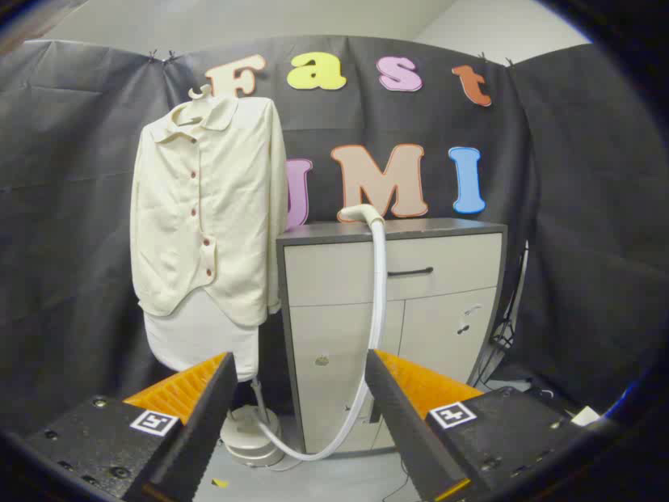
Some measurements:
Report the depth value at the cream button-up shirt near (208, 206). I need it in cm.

52.1

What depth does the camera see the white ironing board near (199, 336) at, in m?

0.531

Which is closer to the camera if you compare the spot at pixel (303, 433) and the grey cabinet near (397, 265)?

grey cabinet near (397, 265)

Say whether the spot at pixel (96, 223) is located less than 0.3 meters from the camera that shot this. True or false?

false

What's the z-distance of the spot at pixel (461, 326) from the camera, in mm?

578

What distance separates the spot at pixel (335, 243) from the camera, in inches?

20.1

